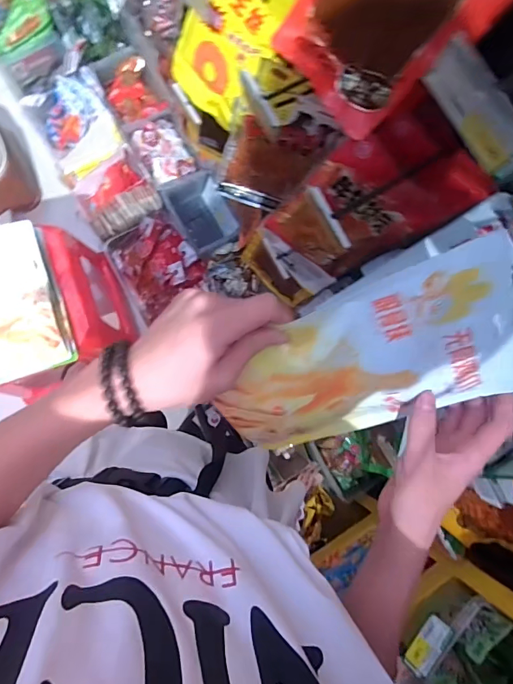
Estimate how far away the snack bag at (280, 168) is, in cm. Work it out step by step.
Endpoints: (229, 140), (339, 139)
True size ≈ 17.6 cm
Apparent size = sqrt((339 - 229)^2 + (140 - 139)^2) = 110 px
Focal length ≈ 430 px
Depth = focal length * true size / apparent size = 430 * 17.6 / 110 = 68.8 cm
